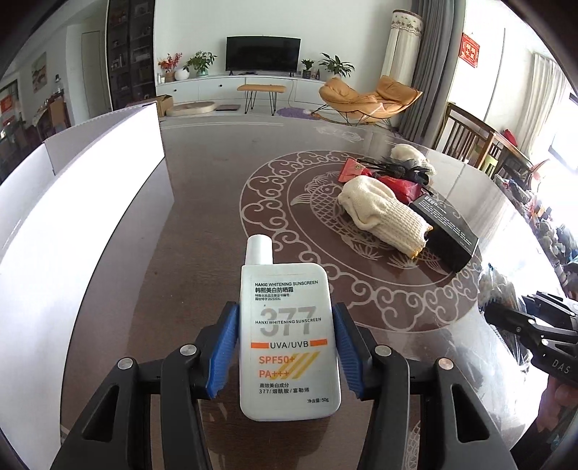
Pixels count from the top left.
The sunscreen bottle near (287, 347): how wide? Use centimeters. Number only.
4.8

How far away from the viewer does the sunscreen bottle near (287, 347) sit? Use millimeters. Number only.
101

